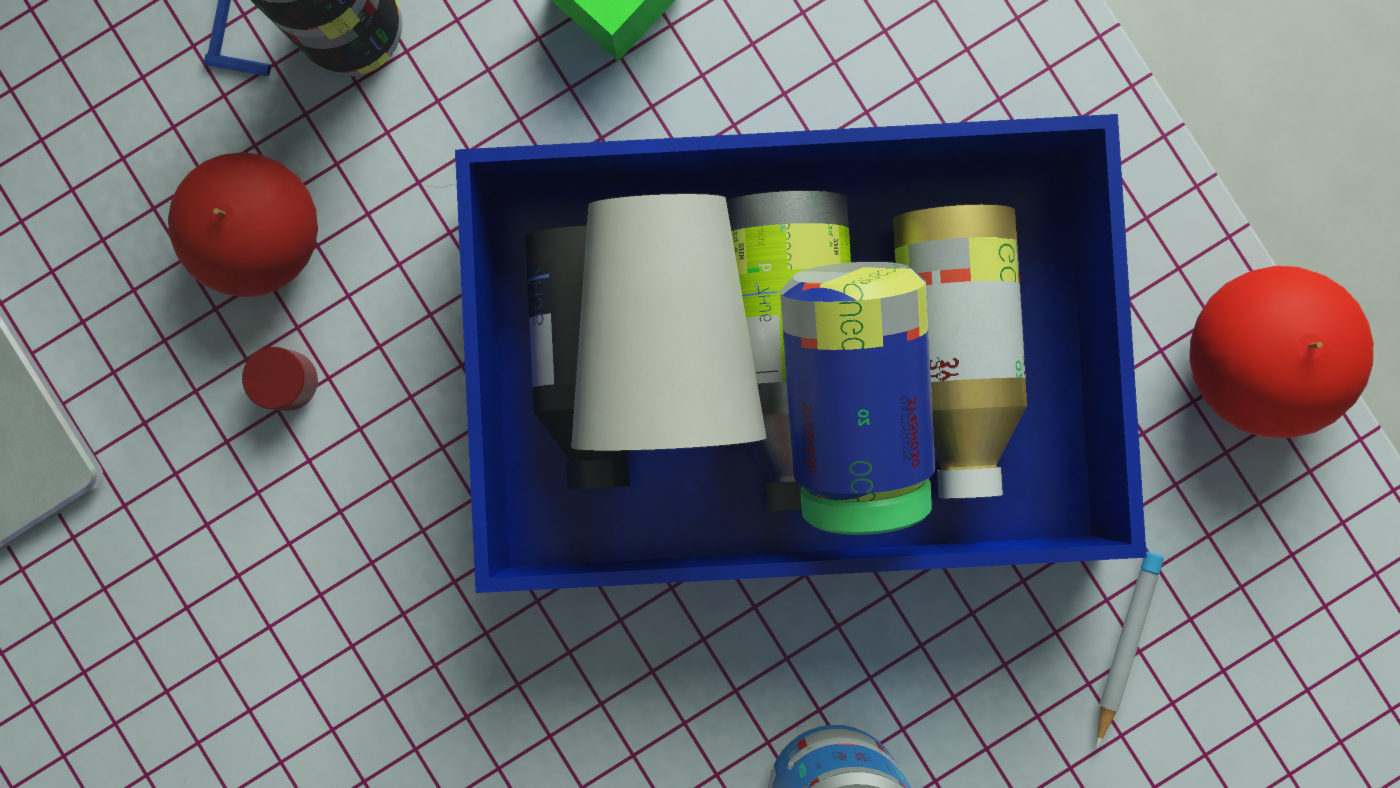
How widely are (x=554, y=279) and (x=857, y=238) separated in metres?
0.157

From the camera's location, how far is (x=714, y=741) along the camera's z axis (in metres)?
0.758

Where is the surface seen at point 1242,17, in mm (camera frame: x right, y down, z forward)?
(527, -366, 1494)

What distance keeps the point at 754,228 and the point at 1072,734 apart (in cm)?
29.5

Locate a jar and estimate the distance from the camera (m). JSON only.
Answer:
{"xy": [859, 395], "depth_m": 0.639}

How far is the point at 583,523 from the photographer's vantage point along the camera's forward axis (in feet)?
2.493

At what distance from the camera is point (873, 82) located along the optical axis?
2.530ft

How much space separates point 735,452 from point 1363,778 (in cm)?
34.7

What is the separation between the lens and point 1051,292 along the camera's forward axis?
763 mm

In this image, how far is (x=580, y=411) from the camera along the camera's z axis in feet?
2.151

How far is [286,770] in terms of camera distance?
0.759 meters

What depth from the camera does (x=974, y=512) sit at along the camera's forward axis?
759 mm

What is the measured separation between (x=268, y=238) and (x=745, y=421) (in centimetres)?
24.3

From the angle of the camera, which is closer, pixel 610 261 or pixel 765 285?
pixel 610 261

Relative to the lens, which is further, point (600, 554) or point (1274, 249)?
point (1274, 249)

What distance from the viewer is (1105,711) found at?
2.459 ft

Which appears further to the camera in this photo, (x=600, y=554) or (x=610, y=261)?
(x=600, y=554)

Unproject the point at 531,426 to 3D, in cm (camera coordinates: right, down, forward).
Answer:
(-8.4, 1.6, 76.2)

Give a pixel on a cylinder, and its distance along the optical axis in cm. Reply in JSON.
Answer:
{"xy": [279, 379], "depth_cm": 74.0}
